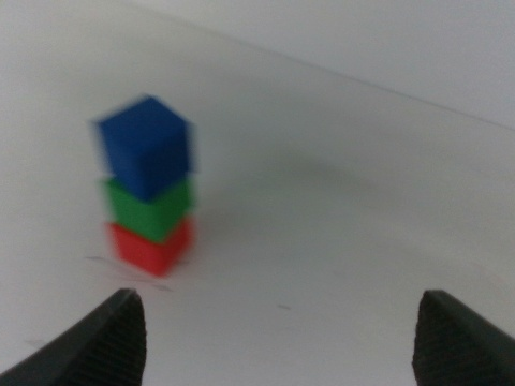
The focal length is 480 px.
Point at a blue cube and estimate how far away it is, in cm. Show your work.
Location: (144, 132)
Edges: (128, 106), (170, 187)
Size in pixels = sqrt((170 - 128)**2 + (187 - 106)**2) = 91 px
Actual size ~ 6.7 cm
Depth = focal length * actual size / size in pixels = 480 * 6.7 / 91 = 35.3 cm
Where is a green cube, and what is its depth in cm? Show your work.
Location: (151, 218)
Edges: (112, 210), (188, 210)
Size in pixels = 188 - 112 = 76 px
Actual size ~ 6.1 cm
Depth = focal length * actual size / size in pixels = 480 * 6.1 / 76 = 38.5 cm
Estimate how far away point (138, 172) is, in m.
0.333
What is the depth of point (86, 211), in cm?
49.2
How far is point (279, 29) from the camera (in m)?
0.650
